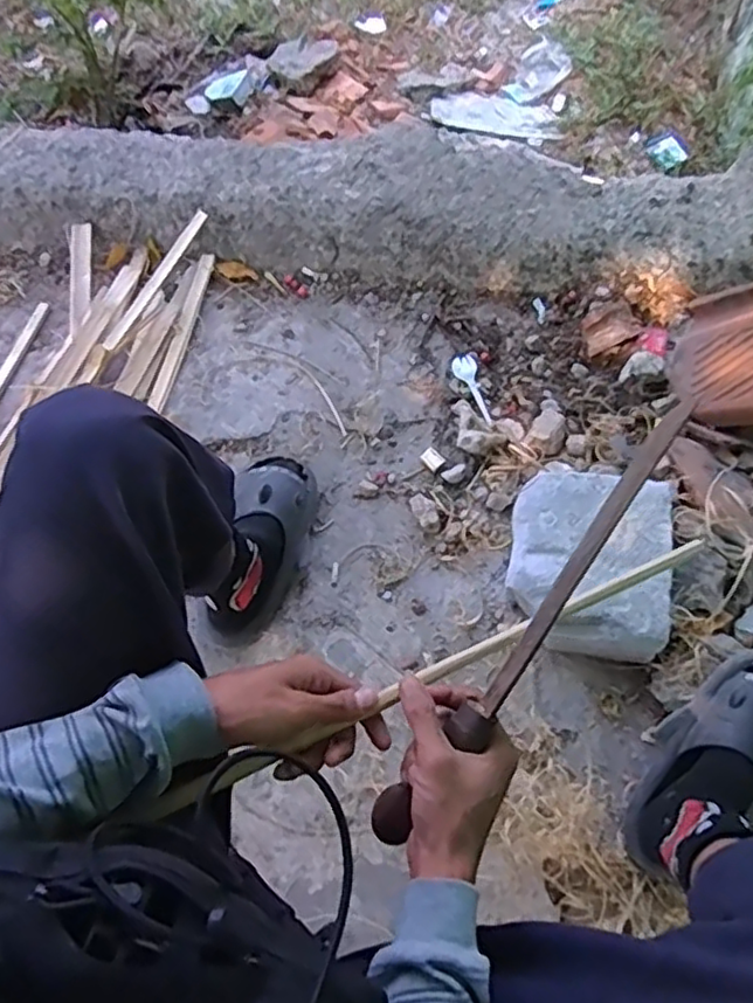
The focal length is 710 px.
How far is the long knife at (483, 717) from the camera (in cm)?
53.2
